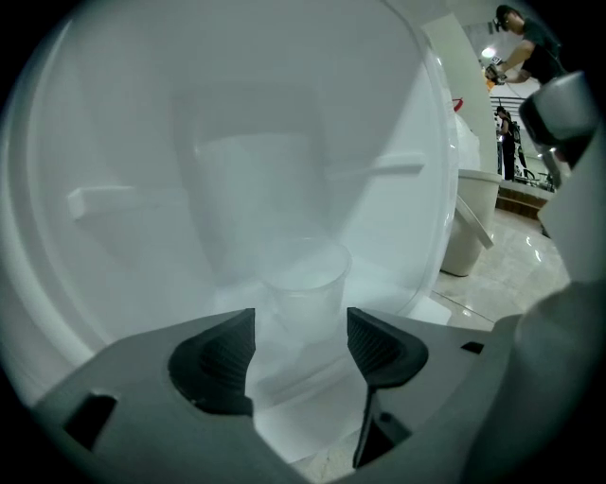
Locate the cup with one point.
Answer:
[306, 283]

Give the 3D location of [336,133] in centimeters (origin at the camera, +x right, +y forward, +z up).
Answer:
(4.3, 15.9, 14.1)

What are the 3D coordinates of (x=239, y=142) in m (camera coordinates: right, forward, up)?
(-0.078, 0.143, 0.119)

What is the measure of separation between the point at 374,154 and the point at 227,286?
0.826 ft

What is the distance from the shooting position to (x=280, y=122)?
0.507ft

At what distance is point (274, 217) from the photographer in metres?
0.193

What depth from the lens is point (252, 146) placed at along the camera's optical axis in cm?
15.2

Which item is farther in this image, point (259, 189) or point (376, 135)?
point (259, 189)

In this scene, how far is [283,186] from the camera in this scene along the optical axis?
186mm

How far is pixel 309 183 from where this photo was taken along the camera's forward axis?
0.200m

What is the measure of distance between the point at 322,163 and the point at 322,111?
77mm

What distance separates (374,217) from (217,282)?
0.734 ft

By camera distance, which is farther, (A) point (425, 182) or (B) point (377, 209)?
(B) point (377, 209)

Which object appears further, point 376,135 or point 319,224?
point 319,224

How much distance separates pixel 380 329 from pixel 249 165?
0.198 metres

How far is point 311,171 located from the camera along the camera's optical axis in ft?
0.642

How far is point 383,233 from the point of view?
0.156m

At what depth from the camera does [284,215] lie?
0.199 m
